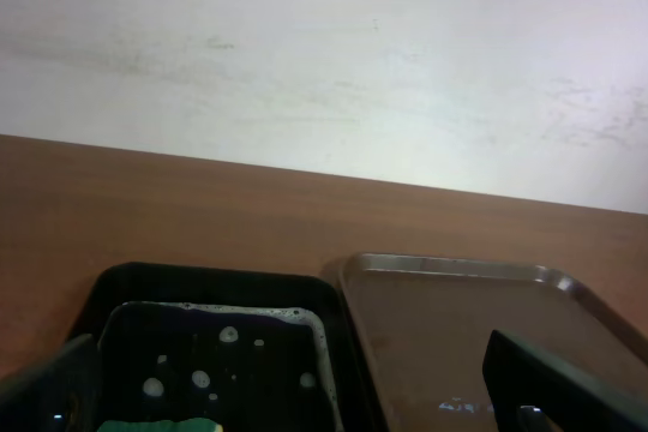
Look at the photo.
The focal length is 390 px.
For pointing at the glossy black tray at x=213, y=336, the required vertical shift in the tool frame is down.
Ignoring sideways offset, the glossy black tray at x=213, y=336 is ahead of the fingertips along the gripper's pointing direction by 0.163 m.
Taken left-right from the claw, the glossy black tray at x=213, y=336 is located 0.066 m to the left.
